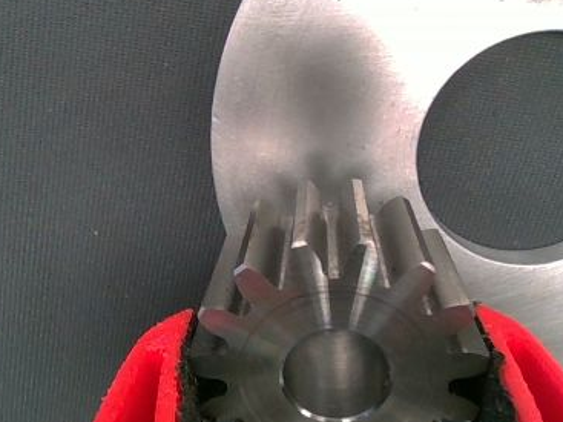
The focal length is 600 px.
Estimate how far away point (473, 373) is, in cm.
8.3
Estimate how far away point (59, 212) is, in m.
0.138
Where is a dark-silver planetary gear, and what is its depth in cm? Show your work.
Pixel: (336, 313)
Edges: (225, 387), (461, 282)
Apparent size = sqrt((461 - 225)^2 + (387 - 282)^2) = 258 px
Real size ≈ 3.7 cm
Distance = focal length * real size / apparent size = 600 * 3.7 / 258 = 8.6 cm
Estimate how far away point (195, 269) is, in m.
0.141
